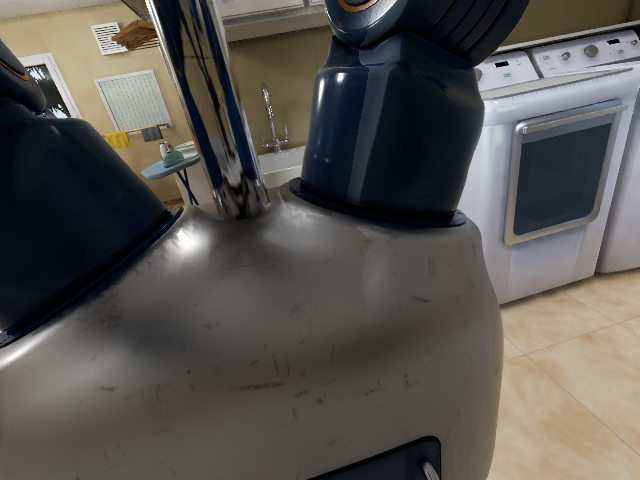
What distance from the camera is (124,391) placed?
0.489 feet

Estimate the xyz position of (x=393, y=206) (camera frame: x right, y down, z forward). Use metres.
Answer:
(0.050, -0.023, 0.206)

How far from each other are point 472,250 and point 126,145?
13.208 feet

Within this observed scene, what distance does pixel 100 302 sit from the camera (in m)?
0.17

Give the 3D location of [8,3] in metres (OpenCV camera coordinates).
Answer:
(-3.013, -2.288, 2.904)

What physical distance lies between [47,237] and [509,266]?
1.62 meters

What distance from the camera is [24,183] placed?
16.8 cm

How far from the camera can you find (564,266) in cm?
148.1

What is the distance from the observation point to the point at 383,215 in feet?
0.68

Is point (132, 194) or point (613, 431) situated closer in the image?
point (132, 194)

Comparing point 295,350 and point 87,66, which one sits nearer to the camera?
point 295,350

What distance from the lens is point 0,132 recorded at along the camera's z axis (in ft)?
0.56

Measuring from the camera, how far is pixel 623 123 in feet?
4.04

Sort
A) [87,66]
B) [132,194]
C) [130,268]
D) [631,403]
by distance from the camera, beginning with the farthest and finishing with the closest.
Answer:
[87,66], [631,403], [132,194], [130,268]

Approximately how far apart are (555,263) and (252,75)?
181.2 cm

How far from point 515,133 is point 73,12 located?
4565 millimetres

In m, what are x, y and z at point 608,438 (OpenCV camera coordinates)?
(0.891, 0.613, 0.927)

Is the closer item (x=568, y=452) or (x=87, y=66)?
(x=568, y=452)

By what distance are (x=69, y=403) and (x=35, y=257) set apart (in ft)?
0.28

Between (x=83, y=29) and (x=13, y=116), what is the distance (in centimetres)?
463.0

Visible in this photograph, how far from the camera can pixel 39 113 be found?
207mm

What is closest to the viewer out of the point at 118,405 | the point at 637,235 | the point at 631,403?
the point at 118,405

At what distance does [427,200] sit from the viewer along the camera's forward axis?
20.8cm
